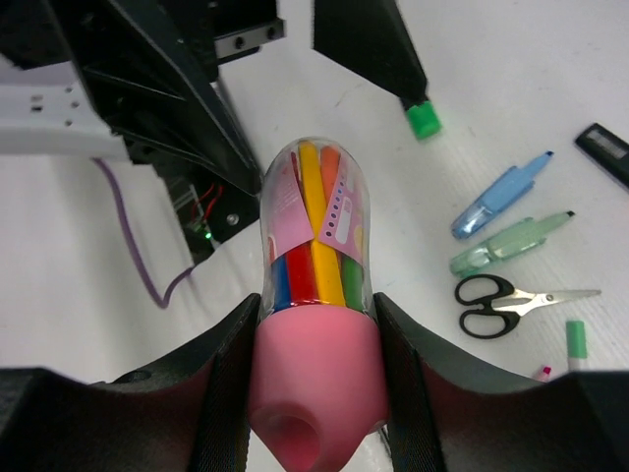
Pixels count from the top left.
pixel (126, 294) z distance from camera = 20.3 in
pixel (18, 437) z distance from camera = 1.3 in
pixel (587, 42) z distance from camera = 14.2 in
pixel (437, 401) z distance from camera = 2.5 in
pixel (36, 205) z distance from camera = 24.2 in
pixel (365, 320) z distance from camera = 4.7 in
